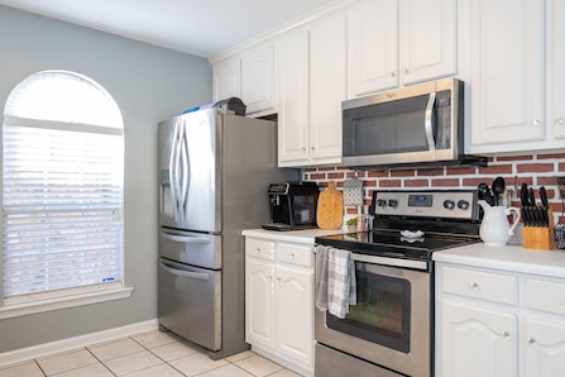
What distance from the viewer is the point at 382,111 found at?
7.67ft

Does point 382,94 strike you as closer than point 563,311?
No

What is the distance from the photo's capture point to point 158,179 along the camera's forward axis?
11.8 ft

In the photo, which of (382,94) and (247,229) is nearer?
(382,94)

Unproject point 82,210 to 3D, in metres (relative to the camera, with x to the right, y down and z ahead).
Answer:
(-1.52, 0.17, 3.29)

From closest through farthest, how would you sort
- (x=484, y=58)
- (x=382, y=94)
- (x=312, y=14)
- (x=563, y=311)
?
(x=563, y=311) → (x=484, y=58) → (x=382, y=94) → (x=312, y=14)

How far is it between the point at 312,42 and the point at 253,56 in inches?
27.4

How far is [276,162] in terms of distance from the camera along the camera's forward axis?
324 cm

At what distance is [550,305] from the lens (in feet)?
4.86

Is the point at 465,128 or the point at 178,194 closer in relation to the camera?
the point at 465,128

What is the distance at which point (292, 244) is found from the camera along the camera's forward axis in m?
2.62

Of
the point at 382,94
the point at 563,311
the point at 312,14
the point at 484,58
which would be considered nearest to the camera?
the point at 563,311

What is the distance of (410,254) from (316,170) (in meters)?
1.51

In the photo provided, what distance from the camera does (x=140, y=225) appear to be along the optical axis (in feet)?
11.6

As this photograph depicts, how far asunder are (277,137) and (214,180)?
65 cm

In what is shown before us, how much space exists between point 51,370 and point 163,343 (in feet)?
2.46

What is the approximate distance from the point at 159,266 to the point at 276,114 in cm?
159

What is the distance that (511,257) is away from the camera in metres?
1.65

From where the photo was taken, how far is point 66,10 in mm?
2980

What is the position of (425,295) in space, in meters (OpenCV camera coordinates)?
(0.65, 0.48, 1.83)

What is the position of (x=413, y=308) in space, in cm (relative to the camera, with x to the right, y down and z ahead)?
(61, 55, 187)

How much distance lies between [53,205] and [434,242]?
2.69m

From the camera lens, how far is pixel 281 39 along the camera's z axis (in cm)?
314
